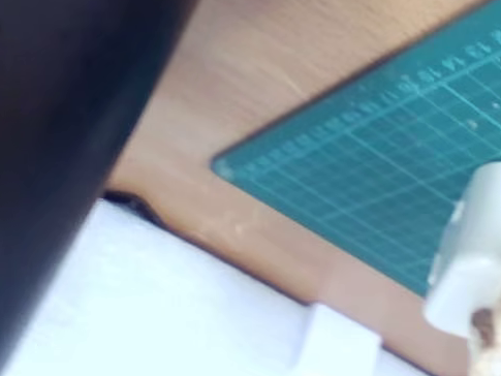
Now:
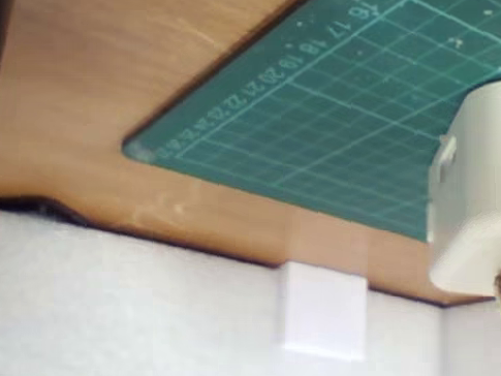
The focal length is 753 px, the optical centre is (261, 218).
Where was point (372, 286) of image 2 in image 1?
[385, 345]
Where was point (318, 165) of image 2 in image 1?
[358, 209]
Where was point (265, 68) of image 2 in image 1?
[332, 118]
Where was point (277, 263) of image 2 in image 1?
[308, 302]
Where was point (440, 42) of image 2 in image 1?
[461, 122]
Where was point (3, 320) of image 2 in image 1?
[81, 284]
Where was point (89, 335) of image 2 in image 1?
[143, 315]
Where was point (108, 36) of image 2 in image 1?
[226, 71]
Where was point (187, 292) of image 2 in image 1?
[229, 304]
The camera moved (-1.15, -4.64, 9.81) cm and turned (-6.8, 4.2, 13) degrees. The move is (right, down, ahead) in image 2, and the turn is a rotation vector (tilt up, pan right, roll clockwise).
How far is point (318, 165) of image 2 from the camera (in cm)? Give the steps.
Match in image 1: (358, 209)
Lens distortion: small
Without the rotation = (358, 209) rotated by (6.8, -4.2, -13) degrees = (289, 105)
Disparity in y = 105 - 165 = -60 px
Pixels from centre = 105 - 218 = -113 px
Depth = (focal length × move down - pixels from centre × move ahead) / disparity = (753 × (-4.64) - (-113) × 9.81) / (-60) = (-3493.92 - (-1108.53)) / (-60) = -2385.39 / (-60) = 39.8 cm
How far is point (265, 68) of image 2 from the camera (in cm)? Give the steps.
Match in image 1: (332, 118)
Lens distortion: small
Without the rotation = (332, 118) rotated by (6.8, -4.2, -13) degrees = (243, 19)
Disparity in y = 19 - 68 = -49 px
Pixels from centre = 19 - 218 = -199 px
Depth = (focal length × move down - pixels from centre × move ahead) / disparity = (753 × (-4.64) - (-199) × 9.81) / (-49) = (-3493.92 - (-1952.19)) / (-49) = -1541.73 / (-49) = 31.5 cm
